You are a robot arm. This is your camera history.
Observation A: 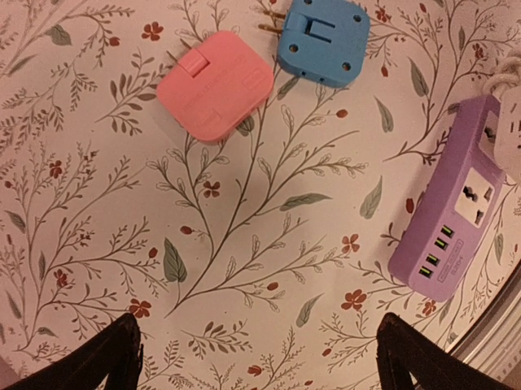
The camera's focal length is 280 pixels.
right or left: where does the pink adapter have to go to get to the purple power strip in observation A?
right
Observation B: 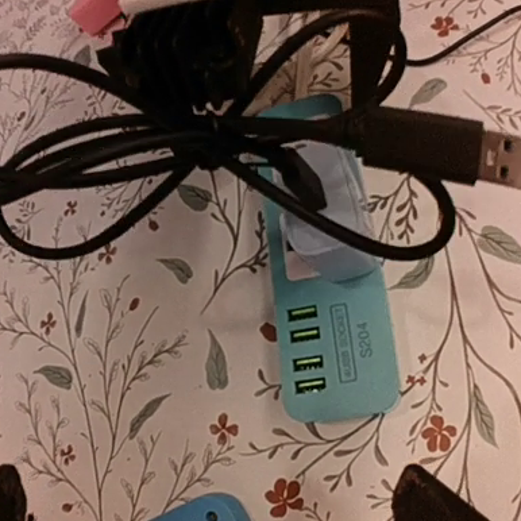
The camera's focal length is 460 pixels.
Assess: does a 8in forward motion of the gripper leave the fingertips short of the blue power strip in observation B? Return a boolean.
False
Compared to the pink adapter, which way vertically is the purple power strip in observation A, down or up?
down
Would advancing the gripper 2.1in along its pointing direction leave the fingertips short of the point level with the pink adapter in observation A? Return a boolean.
True
